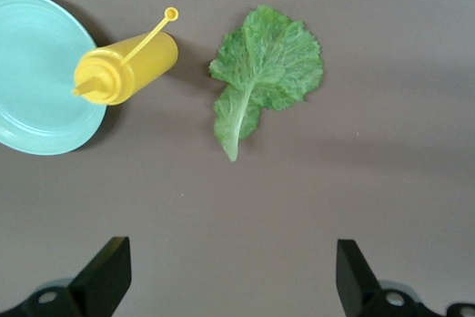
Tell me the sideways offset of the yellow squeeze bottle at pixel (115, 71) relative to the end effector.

Left by 0.099 m.

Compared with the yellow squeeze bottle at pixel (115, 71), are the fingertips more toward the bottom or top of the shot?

Bottom.

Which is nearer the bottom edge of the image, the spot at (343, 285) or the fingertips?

The spot at (343, 285).

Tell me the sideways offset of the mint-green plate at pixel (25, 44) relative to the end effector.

Left by 0.266 m.

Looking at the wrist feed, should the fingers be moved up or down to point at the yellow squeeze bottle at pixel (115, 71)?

Up.

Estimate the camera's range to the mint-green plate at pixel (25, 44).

0.416 m.

